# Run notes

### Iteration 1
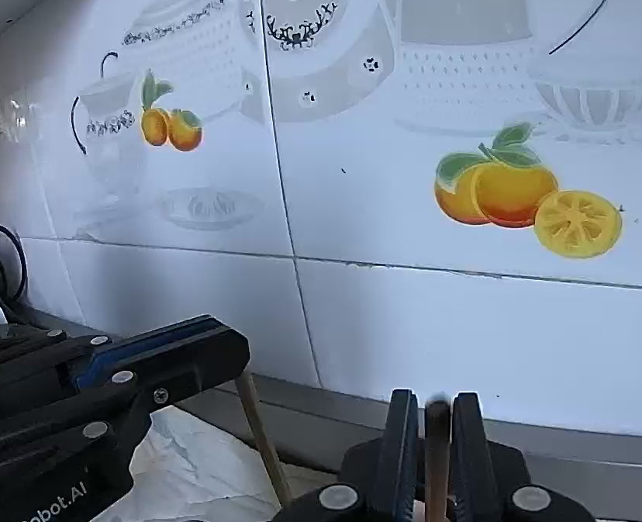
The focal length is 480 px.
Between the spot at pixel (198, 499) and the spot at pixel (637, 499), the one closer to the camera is the spot at pixel (637, 499).
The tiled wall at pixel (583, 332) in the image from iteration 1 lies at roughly 23.8 cm from the camera.
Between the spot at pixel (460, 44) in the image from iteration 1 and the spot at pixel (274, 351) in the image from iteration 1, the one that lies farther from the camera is the spot at pixel (274, 351) in the image from iteration 1.

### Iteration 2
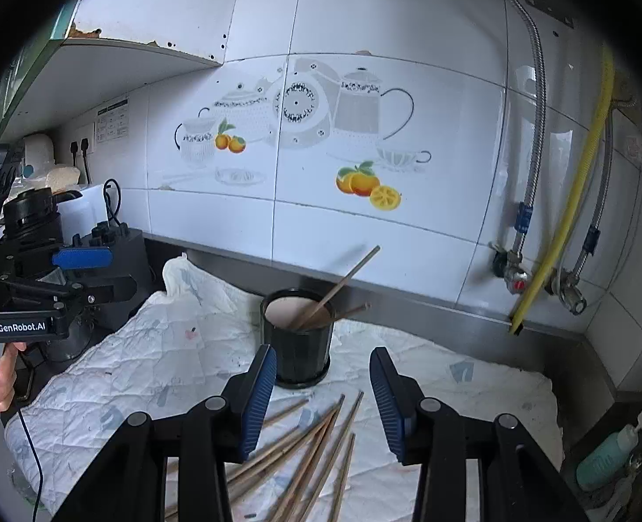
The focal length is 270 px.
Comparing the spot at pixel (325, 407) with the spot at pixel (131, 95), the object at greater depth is the spot at pixel (131, 95).
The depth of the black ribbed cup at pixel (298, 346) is 33.2 cm.
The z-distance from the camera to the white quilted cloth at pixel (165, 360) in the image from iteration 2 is 36.6 cm.
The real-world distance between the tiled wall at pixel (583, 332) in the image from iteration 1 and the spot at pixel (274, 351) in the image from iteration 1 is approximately 22.9 cm.

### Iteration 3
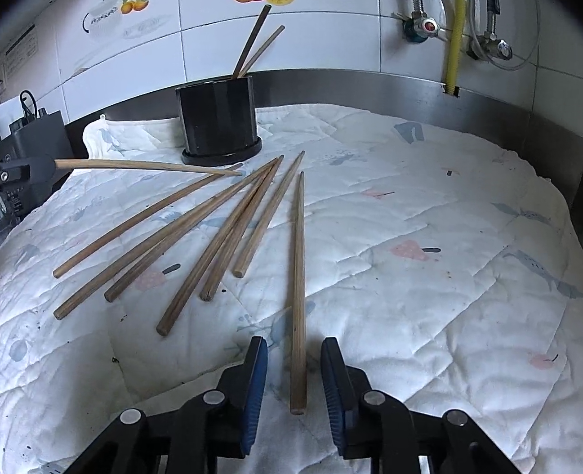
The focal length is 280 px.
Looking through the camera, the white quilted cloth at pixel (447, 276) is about 15.6 cm away.
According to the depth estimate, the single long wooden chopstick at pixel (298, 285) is 15.2 cm from the camera.

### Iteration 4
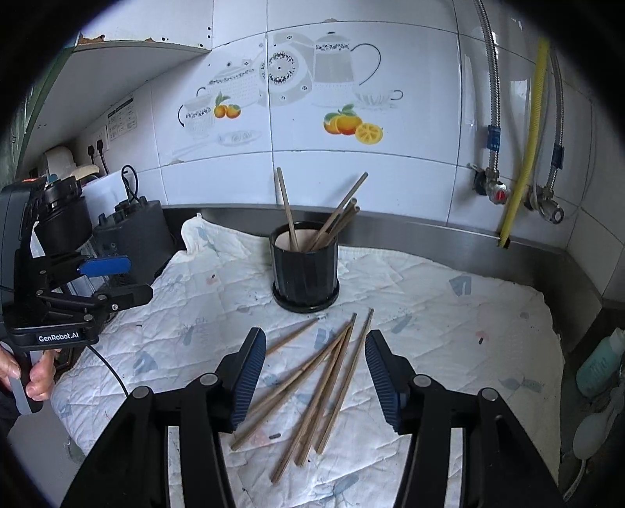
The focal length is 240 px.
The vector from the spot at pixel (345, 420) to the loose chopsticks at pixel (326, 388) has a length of 4.8 cm.
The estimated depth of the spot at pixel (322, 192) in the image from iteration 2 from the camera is 41.2 cm.

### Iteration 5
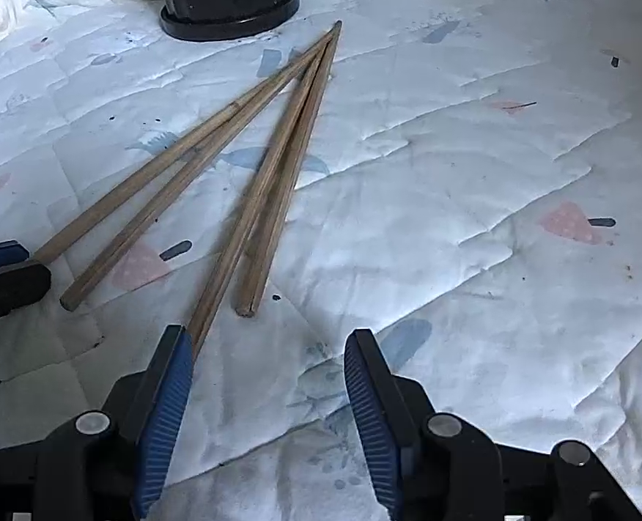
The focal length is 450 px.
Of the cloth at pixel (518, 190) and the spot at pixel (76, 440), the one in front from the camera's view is the spot at pixel (76, 440).
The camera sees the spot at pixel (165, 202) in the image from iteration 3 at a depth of 26.0 cm.
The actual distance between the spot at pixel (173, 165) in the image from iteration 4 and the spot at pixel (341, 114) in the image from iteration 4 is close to 41.5 cm.
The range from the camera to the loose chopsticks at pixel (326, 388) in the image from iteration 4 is 26.4 cm.
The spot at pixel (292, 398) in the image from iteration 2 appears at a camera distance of 34.6 cm.
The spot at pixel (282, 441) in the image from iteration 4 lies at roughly 21.0 cm from the camera.
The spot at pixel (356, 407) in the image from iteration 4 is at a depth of 24.3 cm.
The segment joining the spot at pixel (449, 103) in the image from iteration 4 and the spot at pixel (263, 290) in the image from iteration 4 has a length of 45.9 cm.
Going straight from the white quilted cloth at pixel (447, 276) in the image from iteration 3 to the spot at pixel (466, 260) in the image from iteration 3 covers 3.0 cm.
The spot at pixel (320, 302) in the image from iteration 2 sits 38.6 cm from the camera.
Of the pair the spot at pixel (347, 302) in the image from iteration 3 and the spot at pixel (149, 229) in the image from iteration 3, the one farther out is the spot at pixel (149, 229) in the image from iteration 3.
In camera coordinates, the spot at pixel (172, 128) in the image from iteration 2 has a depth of 43.6 cm.
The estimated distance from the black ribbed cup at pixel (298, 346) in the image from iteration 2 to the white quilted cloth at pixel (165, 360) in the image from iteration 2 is 23.2 cm.
